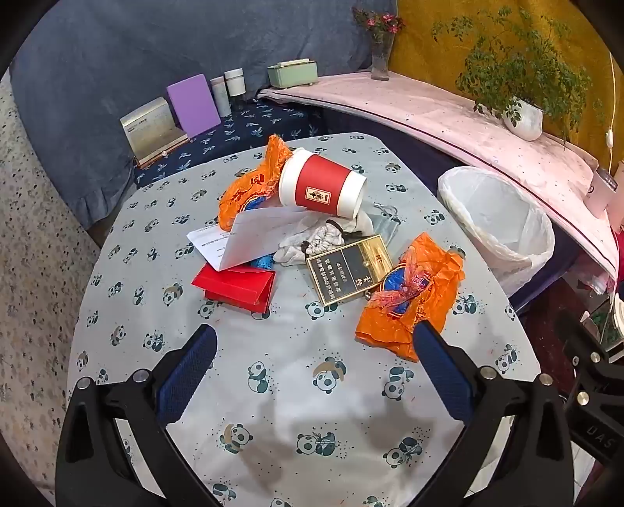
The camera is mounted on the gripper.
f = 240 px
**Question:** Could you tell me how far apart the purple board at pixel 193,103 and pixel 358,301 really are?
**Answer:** Between the purple board at pixel 193,103 and pixel 358,301, the distance is 90.9 centimetres.

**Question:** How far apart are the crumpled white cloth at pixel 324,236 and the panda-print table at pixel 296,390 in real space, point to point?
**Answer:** Measured point to point, the crumpled white cloth at pixel 324,236 and the panda-print table at pixel 296,390 are 17.1 centimetres apart.

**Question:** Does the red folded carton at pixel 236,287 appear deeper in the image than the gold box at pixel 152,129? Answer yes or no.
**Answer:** no

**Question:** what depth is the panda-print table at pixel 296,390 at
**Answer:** The panda-print table at pixel 296,390 sits 20.3 centimetres from the camera.

